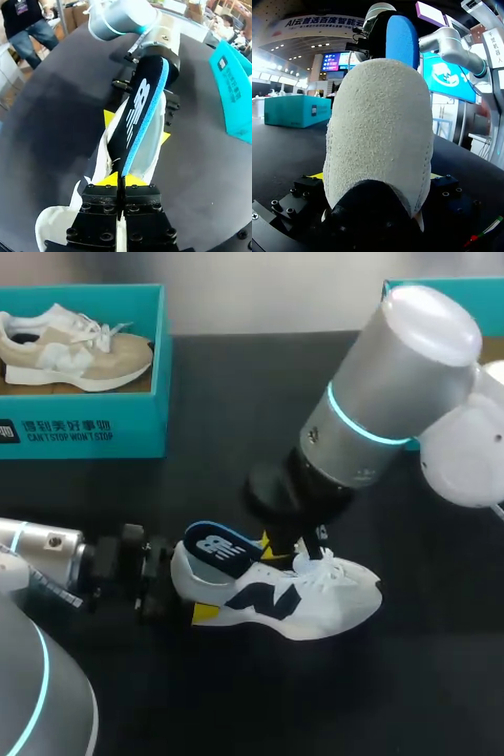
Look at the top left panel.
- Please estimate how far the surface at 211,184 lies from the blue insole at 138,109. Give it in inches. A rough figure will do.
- 11in
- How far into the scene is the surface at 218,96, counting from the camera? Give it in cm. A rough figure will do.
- 33cm
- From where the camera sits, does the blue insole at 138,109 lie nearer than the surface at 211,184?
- yes
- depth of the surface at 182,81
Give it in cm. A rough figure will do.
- 33cm
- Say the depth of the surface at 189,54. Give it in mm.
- 407mm
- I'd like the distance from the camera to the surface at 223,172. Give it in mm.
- 233mm
